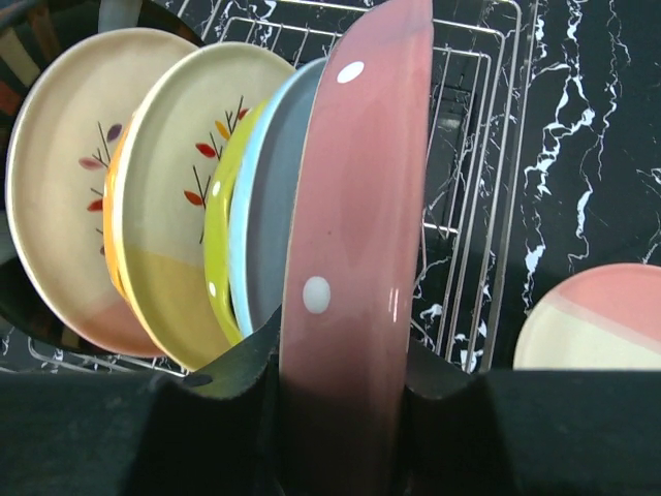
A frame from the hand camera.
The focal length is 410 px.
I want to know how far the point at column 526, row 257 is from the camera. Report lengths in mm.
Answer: 358 millimeters
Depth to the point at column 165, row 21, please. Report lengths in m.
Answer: 0.250 meters
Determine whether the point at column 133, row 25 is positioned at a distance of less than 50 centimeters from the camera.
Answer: Yes
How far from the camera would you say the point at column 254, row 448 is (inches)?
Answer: 2.5 inches
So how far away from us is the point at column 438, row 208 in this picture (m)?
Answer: 0.378 meters
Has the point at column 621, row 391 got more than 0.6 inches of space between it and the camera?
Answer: Yes
